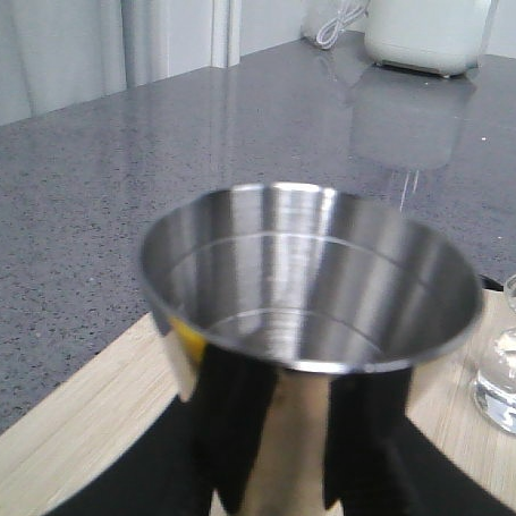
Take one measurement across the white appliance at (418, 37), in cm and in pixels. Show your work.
Actual size ≈ 20.2 cm
Opposite edges: (365, 37), (487, 37)
Size in pixels = 487 - 365 = 122 px
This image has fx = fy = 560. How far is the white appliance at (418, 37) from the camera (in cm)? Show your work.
Distance from the camera = focal length · actual size / size in pixels = 560 · 20.2 / 122 = 92.7 cm
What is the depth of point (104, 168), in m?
0.504
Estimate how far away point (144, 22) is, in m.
0.731
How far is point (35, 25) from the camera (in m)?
0.577
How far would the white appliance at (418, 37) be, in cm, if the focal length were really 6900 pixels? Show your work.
Distance from the camera = focal length · actual size / size in pixels = 6900 · 20.2 / 122 = 1142.5 cm
